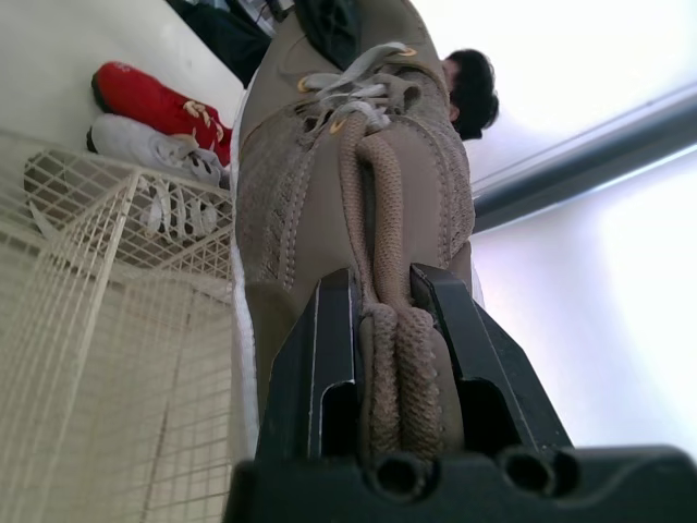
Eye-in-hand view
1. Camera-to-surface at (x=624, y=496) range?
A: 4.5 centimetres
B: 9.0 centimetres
A
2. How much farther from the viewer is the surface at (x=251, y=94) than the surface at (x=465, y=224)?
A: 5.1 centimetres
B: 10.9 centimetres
A
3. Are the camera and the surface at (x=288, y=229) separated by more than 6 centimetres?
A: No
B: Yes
B
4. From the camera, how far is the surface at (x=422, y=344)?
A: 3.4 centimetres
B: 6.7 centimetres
B
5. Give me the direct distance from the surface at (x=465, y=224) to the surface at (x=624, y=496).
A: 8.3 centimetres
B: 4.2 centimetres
A
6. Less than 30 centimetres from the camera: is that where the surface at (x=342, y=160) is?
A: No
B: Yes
B
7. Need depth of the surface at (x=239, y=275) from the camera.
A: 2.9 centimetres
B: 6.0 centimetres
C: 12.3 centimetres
C
